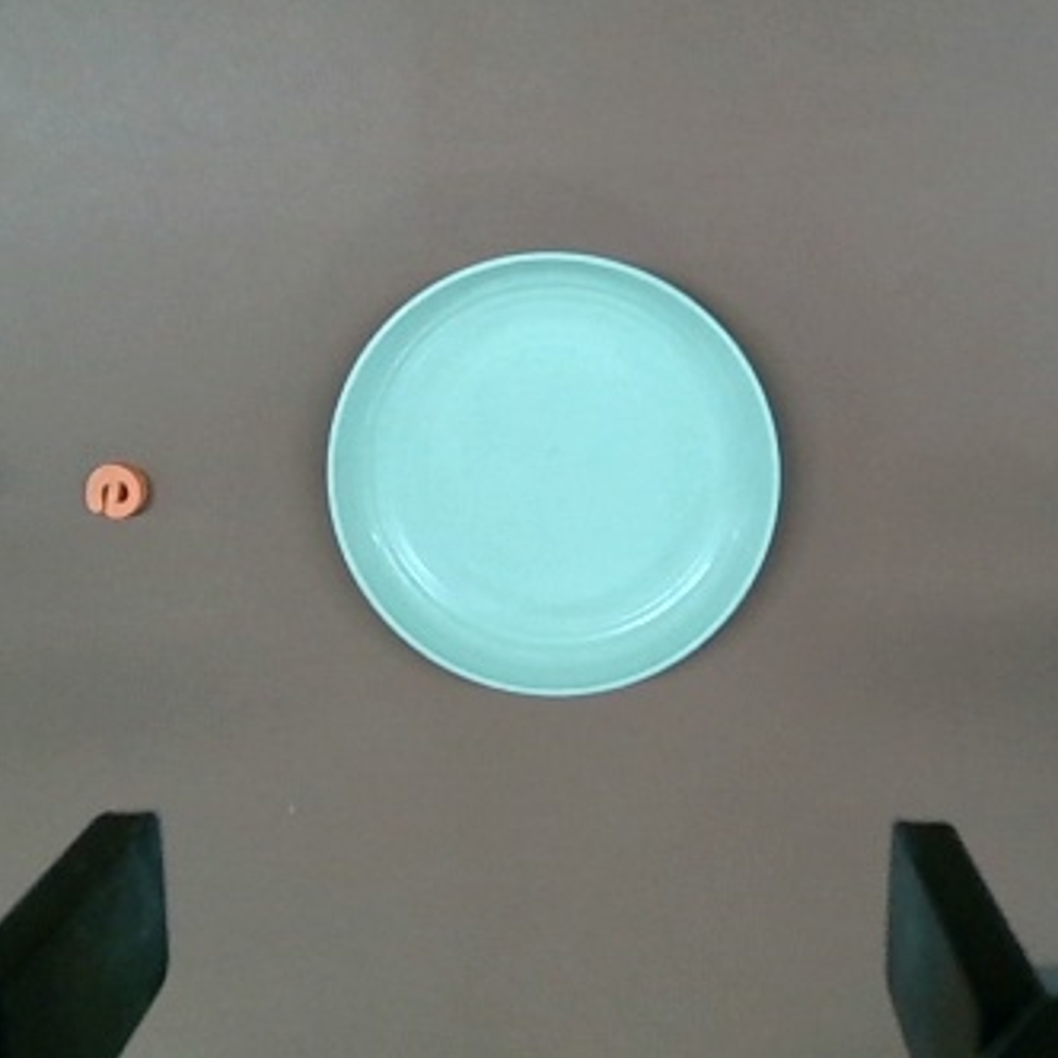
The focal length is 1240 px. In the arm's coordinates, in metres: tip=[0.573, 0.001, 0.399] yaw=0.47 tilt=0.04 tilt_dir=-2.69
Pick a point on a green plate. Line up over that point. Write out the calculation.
Green plate: at (552, 473)
Spot straight below the gripper: (627, 431)
Gap right in the image ≈ -0.033 m
Gap up in the image ≈ -0.019 m
Image right, in the arm's axes = (cos(yaw), sin(yaw)) = (cos(0.47), sin(0.47)) = (0.892, 0.453)
Image up, in the arm's axes = (-sin(yaw), cos(yaw)) = (-0.453, 0.892)
Move = gap right × image right + gap up × image up = -0.033 × (0.892, 0.453) + (-0.019) × (-0.453, 0.892) = (-0.021, -0.032) m
Goal = tip + move = (0.573, 0.001) + (-0.021, -0.032) = (0.552, -0.031) m
Length of the move = √((-0.021)² + (-0.032)²) = 0.038 m
Lined up before the move (within 0.02 m)? 0.038 ≥ 0.02, so no
